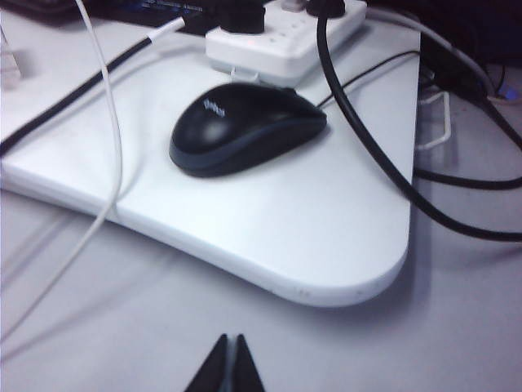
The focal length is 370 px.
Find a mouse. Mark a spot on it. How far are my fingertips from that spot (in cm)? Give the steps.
Where the fingertips would meet: pixel (231, 339), depth ≈ 9.6 cm
Mouse: pixel (240, 126), depth ≈ 21.2 cm
Ahead = object depth - fingertip depth = 21.2 - 9.6 = 11.6 cm
Right of the fingertips ≈ -0.6 cm
Down from the fingertips ≈ -7.6 cm
Distance = sqrt(ahead^2 + right^2 + down^2) = sqrt(11.6^2 + (-0.6)^2 + (-7.6)^2) = 13.9 cm
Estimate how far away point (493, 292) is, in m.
0.236
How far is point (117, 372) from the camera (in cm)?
18.3
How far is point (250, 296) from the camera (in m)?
0.220
